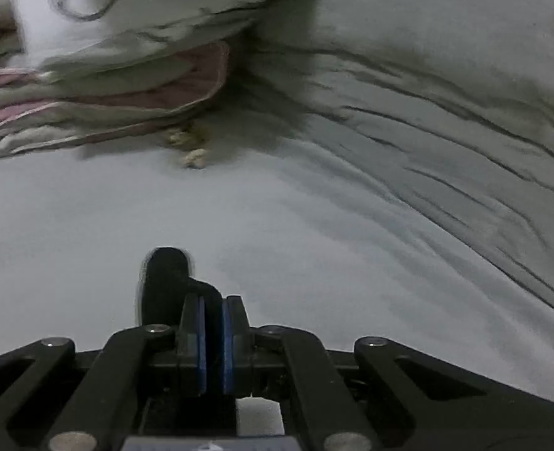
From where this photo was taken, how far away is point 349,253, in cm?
40.2 centimetres
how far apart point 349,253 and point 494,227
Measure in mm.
132 millimetres
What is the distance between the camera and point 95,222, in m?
0.456 metres
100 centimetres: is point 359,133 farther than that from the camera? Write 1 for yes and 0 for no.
0
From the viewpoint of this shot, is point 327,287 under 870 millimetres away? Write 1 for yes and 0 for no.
1
